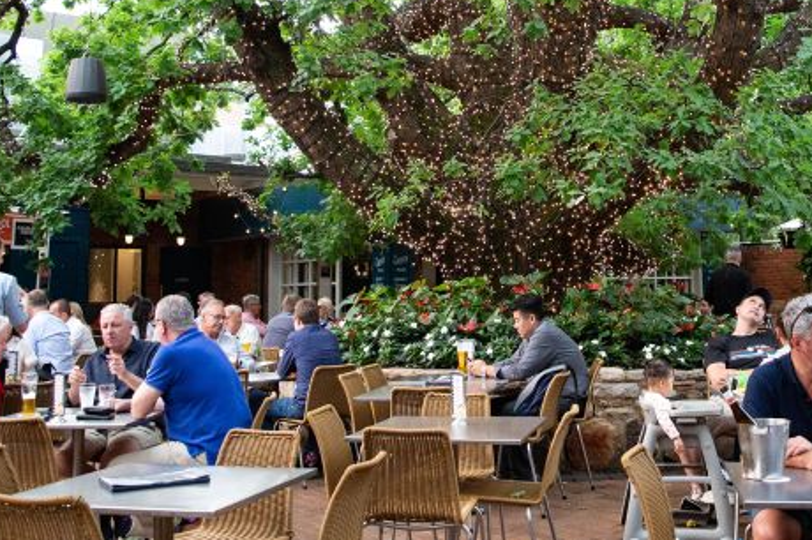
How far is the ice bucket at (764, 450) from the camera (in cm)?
484.4
